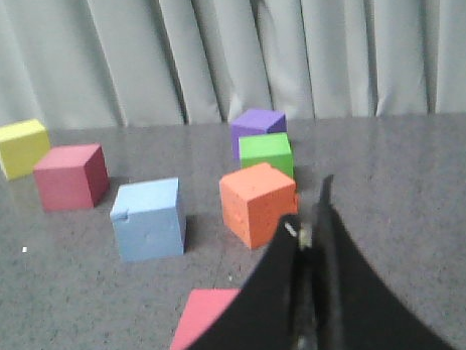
Prompt: In which vertical direction within the image would the gripper move away from the red foam cube near x=206, y=305?
Response: up

Prompt: Would reaching the smooth block near x=148, y=217 require the gripper fingertips to move farther than 0.9 m in a straight line? Write 1 for yes and 0 for no.
Response: 0

Prompt: Would going 0.3 m forward take the gripper's fingertips beyond the red foam cube near x=206, y=305? Write 1 for yes and 0 for no.
Response: 1

Prompt: If the gripper wants to steer clear of the red foam cube near x=206, y=305, which way should it move laterally?
Response: right

